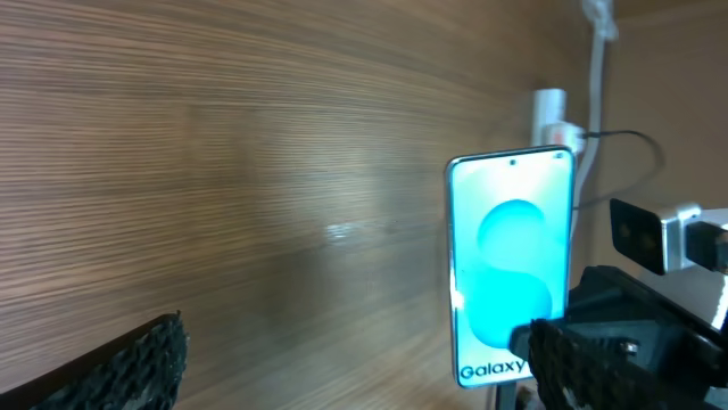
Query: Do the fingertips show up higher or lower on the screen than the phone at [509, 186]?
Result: lower
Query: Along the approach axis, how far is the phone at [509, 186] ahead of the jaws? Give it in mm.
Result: around 95 mm
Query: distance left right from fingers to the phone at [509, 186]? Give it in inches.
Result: right 2.8 in
